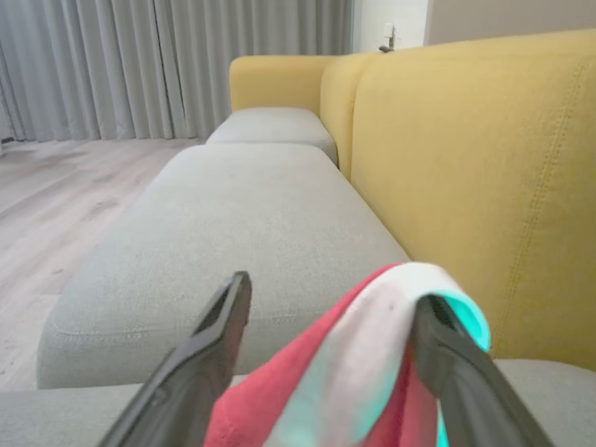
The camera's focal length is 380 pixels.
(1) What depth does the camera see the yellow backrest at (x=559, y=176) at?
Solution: 0.38 m
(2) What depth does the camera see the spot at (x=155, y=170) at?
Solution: 2.51 m
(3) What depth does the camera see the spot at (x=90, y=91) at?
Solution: 3.34 m
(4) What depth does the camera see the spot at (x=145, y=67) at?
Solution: 3.28 m
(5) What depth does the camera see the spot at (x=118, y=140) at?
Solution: 3.38 m
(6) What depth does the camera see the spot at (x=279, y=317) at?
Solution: 0.49 m
